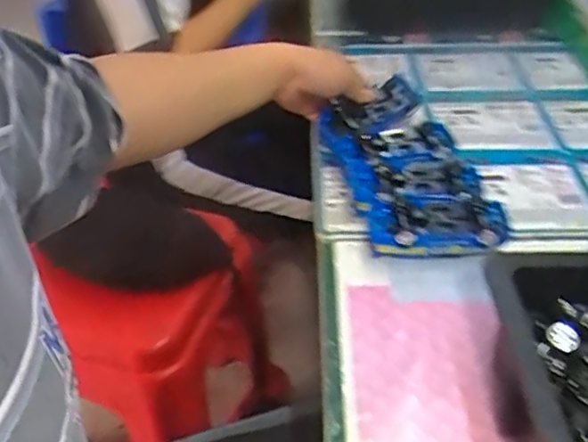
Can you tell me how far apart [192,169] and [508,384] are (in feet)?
2.431

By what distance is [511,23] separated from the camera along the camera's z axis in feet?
3.794

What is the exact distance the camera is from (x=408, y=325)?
1.774ft

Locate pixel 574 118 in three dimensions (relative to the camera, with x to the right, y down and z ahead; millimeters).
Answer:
(380, -140, 835)

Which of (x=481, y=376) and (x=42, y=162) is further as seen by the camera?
(x=481, y=376)

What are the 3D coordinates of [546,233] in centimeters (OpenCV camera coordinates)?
(25.8, 1.3, 62.9)

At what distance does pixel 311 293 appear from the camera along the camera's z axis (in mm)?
1518

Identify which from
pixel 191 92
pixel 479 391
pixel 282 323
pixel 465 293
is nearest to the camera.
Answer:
pixel 479 391

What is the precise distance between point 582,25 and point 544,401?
868mm

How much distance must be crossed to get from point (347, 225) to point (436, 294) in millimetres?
128

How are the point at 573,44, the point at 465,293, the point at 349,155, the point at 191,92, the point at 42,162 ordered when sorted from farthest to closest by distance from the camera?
the point at 573,44 > the point at 191,92 > the point at 349,155 > the point at 465,293 > the point at 42,162

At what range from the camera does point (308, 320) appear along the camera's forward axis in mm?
1503

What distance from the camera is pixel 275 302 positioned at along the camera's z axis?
1.541 meters

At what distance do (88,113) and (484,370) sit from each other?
1.244 feet

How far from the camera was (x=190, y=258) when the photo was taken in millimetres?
902

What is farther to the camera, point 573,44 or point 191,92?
point 573,44

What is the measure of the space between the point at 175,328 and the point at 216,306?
0.072 metres

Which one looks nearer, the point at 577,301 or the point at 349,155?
the point at 577,301

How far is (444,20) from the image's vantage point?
126.1 centimetres

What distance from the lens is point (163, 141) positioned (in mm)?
821

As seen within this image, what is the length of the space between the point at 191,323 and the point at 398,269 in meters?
0.369

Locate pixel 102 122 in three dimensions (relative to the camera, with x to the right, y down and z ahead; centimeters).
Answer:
(-15.7, -8.1, 50.7)

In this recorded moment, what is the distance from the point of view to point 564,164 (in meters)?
0.716
